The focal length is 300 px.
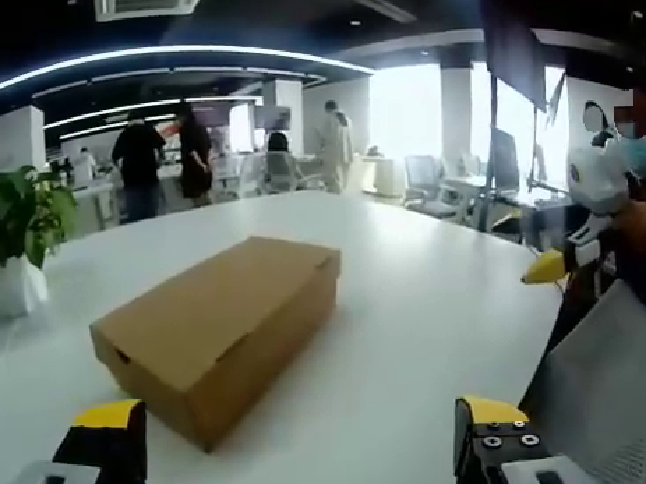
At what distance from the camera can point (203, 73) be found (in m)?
4.810

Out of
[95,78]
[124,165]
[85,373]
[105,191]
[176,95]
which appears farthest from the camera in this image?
[176,95]

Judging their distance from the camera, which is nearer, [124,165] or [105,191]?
[124,165]

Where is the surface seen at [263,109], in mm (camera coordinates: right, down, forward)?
(-773, -1811, 3654)

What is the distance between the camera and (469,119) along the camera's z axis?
4.277 meters

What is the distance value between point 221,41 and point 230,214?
4238mm

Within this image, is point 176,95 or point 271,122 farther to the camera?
point 176,95

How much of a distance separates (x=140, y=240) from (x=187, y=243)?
0.191m

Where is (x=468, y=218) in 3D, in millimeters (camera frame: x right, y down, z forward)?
(1339, -245, 2489)

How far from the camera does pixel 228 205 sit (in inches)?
44.53

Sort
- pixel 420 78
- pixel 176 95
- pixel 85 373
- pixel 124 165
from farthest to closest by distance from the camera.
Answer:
pixel 176 95 > pixel 420 78 > pixel 124 165 > pixel 85 373

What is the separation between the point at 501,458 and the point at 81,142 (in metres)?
7.062

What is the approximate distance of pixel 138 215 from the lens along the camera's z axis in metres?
2.479

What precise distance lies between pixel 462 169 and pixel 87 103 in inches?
276.25

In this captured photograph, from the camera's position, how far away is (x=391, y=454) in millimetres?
204

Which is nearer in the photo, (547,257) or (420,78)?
(547,257)

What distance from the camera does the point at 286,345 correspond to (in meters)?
0.305

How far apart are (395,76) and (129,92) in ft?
17.507

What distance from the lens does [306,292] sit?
0.328 meters

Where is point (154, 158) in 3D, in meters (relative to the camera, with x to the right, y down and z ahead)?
(-1.595, -0.851, 2.429)

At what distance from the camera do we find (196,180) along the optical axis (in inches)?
104.20

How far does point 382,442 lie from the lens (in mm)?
217

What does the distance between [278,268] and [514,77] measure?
3.531 ft
